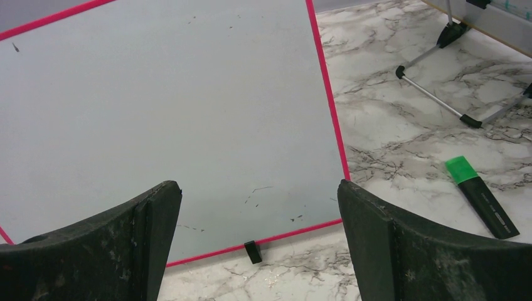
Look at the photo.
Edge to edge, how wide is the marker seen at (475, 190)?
Around 2.6 cm across.
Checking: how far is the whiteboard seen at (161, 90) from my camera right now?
Roughly 27.0 cm from the viewpoint.
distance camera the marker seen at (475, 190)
It's roughly 32.5 cm from the lens.
